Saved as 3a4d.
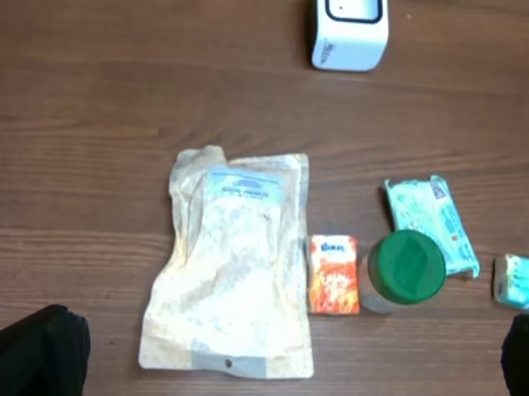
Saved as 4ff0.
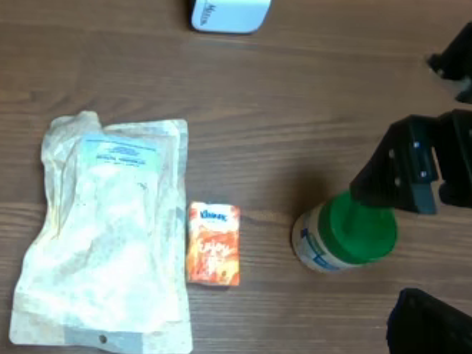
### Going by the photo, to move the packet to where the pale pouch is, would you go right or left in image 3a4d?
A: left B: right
A

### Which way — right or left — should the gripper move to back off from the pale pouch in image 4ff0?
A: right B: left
A

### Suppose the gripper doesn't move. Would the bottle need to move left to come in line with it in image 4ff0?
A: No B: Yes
B

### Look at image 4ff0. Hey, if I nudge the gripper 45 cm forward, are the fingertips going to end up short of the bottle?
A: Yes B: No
B

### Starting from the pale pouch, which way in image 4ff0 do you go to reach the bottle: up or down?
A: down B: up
B

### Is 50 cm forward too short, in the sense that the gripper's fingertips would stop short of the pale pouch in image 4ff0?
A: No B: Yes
A

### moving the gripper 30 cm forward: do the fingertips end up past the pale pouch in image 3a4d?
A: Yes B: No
A

